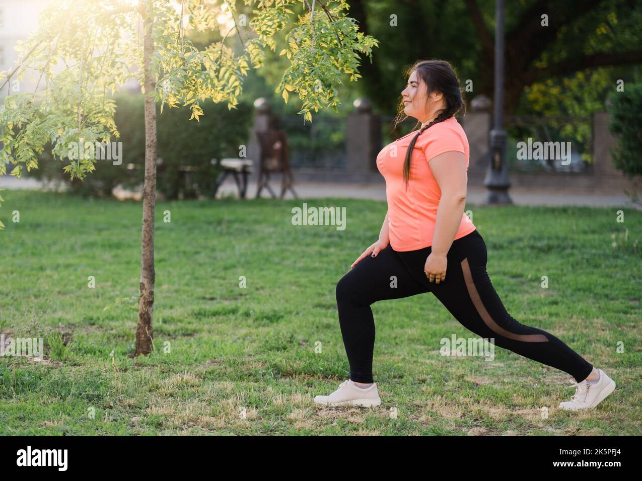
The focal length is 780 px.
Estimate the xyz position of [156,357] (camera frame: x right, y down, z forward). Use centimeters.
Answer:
(-121, 86, 575)

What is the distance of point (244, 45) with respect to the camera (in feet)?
19.2

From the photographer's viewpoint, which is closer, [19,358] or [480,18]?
[19,358]

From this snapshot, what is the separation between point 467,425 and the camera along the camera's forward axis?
4553 mm

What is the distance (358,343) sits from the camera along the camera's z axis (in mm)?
4669

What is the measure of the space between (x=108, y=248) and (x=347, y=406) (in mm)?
6538

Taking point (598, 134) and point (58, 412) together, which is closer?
point (58, 412)

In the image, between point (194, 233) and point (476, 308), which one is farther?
point (194, 233)

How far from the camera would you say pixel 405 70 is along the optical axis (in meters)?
5.35

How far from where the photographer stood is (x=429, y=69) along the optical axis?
175 inches

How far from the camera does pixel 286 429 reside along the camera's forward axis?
4.44 metres

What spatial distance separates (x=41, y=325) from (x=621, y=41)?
21.0 meters

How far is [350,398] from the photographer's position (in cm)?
479

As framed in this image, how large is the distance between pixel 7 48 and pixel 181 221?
149 ft

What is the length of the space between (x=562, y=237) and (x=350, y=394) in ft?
22.7

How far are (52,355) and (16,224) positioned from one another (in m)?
7.33

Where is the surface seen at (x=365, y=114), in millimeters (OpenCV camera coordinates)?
(1281, -3646, 22629)

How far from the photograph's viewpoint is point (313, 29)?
16.9 ft

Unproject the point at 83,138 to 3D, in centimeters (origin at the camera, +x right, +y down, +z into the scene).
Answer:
(-145, -63, 478)

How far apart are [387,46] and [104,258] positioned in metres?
15.1

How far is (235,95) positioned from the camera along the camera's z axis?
6.11 metres
